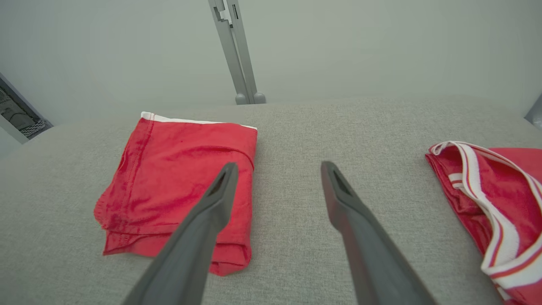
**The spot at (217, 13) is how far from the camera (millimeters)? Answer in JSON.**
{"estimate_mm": 572}

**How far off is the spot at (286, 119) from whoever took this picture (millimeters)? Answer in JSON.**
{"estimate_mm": 360}

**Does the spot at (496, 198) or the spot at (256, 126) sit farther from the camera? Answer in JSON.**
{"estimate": "spot at (256, 126)"}

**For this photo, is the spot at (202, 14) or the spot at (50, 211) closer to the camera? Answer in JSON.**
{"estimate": "spot at (50, 211)"}

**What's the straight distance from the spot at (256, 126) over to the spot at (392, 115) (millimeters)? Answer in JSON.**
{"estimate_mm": 220}

